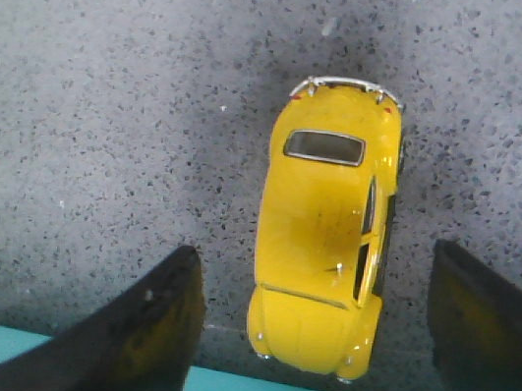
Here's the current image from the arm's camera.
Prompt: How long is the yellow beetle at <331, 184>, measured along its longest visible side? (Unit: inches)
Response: 3.8 inches

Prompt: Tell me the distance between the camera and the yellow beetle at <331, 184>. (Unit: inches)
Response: 5.5 inches

